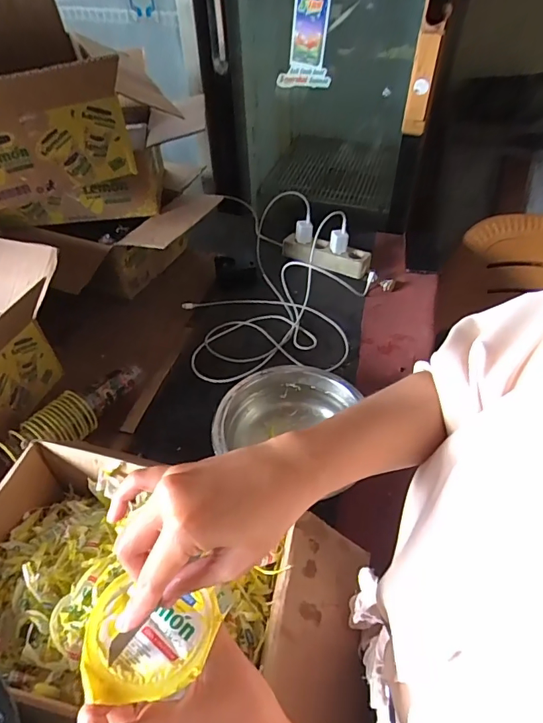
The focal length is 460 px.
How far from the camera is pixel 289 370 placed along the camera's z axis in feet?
2.34

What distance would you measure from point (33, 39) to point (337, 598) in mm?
1048

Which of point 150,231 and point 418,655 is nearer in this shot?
point 418,655

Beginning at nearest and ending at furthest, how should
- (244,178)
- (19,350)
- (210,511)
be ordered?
(210,511), (19,350), (244,178)

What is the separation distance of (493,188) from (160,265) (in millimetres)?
1223

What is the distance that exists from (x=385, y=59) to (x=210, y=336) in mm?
1821

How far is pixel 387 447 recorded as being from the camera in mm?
325

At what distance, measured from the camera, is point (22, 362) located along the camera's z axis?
71.0cm

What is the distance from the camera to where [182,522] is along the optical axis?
0.742 ft

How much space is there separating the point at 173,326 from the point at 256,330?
0.17 metres

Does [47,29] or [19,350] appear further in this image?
[47,29]

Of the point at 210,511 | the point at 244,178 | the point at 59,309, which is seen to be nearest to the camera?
the point at 210,511

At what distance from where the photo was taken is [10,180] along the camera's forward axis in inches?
27.33

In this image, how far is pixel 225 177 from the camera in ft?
4.29

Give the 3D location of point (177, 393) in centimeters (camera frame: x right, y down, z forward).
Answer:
(-15.6, 5.4, 75.8)

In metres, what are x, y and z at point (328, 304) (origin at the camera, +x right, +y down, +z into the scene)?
(0.111, -0.112, 0.899)

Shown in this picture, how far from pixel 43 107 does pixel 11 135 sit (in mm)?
65

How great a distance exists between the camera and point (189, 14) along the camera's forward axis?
953mm

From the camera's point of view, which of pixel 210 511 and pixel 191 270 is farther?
pixel 191 270

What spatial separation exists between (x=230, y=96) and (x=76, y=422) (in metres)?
0.90

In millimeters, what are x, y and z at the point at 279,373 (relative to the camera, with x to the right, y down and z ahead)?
(12, 19, 718)

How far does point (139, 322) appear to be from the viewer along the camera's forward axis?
2.938 ft

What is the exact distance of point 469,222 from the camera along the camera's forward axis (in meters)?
1.65
